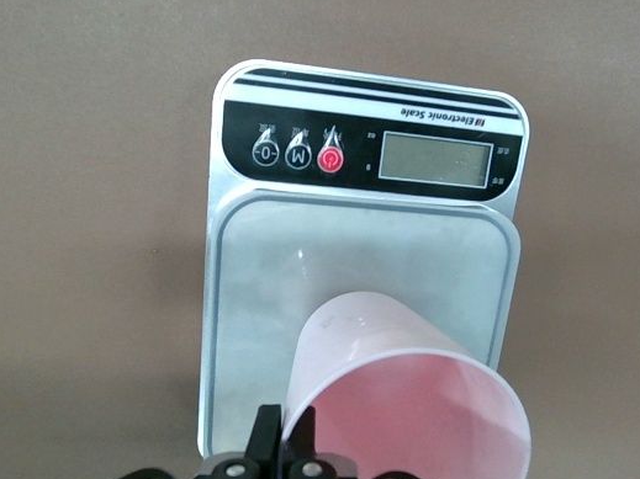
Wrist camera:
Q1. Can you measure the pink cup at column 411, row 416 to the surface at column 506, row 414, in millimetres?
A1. Around 53 millimetres.

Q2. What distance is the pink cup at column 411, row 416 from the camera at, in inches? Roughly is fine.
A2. Looks like 8 inches.

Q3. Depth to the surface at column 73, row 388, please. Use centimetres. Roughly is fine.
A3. The depth is 24 centimetres.

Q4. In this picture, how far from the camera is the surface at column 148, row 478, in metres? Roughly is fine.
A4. I'd estimate 0.11 metres.

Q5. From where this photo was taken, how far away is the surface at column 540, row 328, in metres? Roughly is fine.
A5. About 0.28 metres.

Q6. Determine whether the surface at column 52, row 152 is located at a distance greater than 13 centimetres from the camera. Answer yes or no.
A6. Yes

